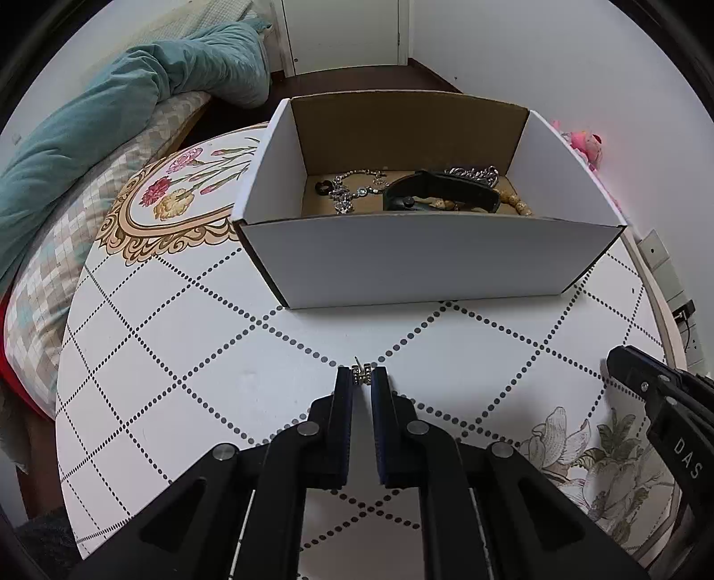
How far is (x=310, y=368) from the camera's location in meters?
0.135

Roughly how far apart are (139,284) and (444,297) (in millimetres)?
220

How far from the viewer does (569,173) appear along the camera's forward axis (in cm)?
11.6

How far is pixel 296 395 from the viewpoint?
0.129 metres

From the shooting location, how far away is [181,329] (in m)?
0.147

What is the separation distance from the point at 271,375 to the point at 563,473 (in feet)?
0.566

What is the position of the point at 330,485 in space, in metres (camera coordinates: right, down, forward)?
(-0.008, 0.049, 0.062)

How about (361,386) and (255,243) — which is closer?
(255,243)

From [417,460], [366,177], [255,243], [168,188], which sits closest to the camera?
[417,460]

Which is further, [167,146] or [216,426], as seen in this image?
[167,146]

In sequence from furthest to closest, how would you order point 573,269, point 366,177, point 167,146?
1. point 167,146
2. point 366,177
3. point 573,269

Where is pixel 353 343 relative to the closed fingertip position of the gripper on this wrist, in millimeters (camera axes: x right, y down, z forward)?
(-3, -14, 9)

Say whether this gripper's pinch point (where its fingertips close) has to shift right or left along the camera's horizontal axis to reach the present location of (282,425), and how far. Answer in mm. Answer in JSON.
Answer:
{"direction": "left", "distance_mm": 38}

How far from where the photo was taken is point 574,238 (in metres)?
0.093

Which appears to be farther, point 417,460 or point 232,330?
point 232,330

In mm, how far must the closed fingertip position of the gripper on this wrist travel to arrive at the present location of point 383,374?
22

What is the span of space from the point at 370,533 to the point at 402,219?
0.138 meters

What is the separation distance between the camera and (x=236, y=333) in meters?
0.145

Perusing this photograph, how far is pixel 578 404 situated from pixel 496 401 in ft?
0.194

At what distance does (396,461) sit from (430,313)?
92 millimetres

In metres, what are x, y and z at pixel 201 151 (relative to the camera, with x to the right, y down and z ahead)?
(-0.183, -0.177, 0.243)

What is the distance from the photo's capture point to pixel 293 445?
0.067 metres

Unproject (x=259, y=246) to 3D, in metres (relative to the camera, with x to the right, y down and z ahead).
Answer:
(-0.038, -0.021, 0.098)

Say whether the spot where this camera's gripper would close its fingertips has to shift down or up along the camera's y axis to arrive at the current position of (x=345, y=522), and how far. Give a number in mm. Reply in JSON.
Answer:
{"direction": "down", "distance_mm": 69}

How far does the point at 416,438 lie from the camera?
7.1 centimetres

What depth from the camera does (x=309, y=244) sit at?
98mm

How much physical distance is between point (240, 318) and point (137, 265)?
0.128m
